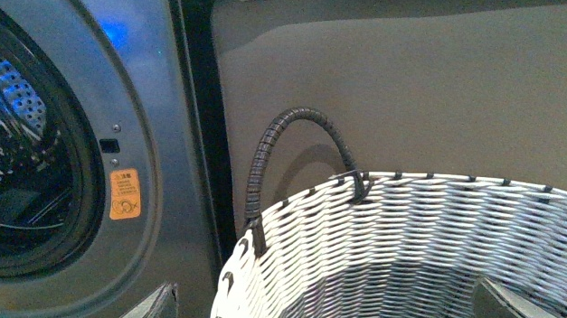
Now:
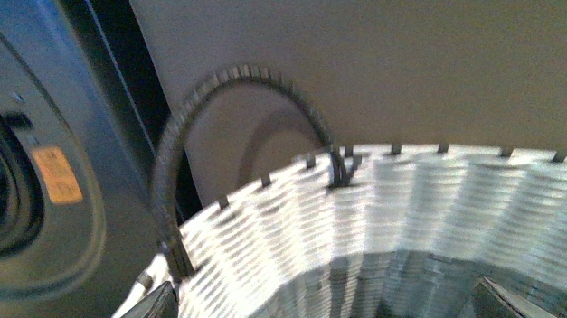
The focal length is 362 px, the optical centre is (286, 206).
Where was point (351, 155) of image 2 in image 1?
[367, 179]
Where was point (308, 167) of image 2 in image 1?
[339, 183]
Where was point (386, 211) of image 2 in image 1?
[390, 225]
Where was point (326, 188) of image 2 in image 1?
[349, 202]
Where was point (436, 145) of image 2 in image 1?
[425, 174]
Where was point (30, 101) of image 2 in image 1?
[125, 130]
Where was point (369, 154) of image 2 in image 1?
[379, 177]
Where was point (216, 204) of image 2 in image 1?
[280, 202]
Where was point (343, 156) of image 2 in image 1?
[362, 178]
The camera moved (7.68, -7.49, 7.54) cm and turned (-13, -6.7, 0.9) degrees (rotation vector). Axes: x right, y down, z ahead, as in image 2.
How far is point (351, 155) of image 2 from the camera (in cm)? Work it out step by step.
Same point in image 1: (367, 179)
Lens distortion: small
Without the rotation = (367, 179) rotated by (13, 6.7, -0.9) degrees = (417, 89)
Shift in x = 417 − 351 = 66 px
Pixels from centre = 417 − 286 = 131 px
Depth = (focal length × move right − pixels from centre × move ahead) ÷ shift = (362 × 7.68 − 131 × 7.54) ÷ 66 = (2780.16 − 987.74) ÷ 66 = 1792.42 ÷ 66 = 27.2 cm
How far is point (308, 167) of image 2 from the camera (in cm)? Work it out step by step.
Same point in image 1: (339, 183)
Lens distortion: small
Without the rotation = (339, 183) rotated by (13, 6.7, -0.9) degrees = (386, 95)
Shift in x = 386 − 308 = 78 px
Pixels from centre = 386 − 286 = 100 px
Depth = (focal length × move right − pixels from centre × move ahead) ÷ shift = (362 × 7.68 − 100 × 7.54) ÷ 78 = (2780.16 − 754) ÷ 78 = 2026.16 ÷ 78 = 26.0 cm
